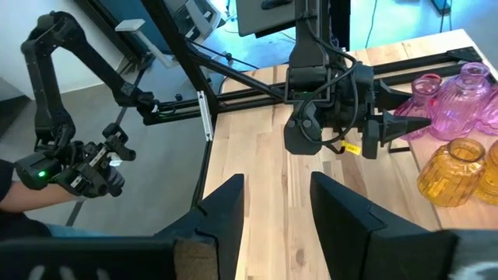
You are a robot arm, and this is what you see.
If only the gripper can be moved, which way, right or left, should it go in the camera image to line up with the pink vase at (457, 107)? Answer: right
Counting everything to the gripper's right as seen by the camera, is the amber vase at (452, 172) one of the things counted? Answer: yes
